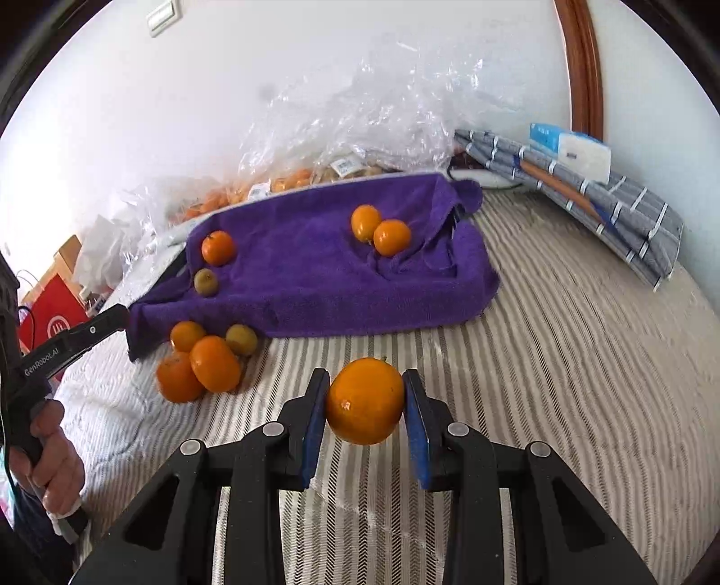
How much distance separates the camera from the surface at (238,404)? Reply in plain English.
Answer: The depth at the surface at (238,404) is 17 cm.
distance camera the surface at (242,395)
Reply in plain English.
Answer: Seen from the camera, the surface at (242,395) lies at a depth of 17 cm.
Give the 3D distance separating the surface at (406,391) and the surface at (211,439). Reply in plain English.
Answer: The surface at (406,391) and the surface at (211,439) are 14 cm apart.
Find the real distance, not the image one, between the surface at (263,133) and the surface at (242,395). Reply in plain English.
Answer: A straight line from the surface at (263,133) to the surface at (242,395) would be 46 cm long.
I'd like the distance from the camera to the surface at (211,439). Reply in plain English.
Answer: The range from the camera to the surface at (211,439) is 15 cm.
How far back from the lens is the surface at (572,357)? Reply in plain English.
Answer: The surface at (572,357) appears at a camera distance of 14 cm.
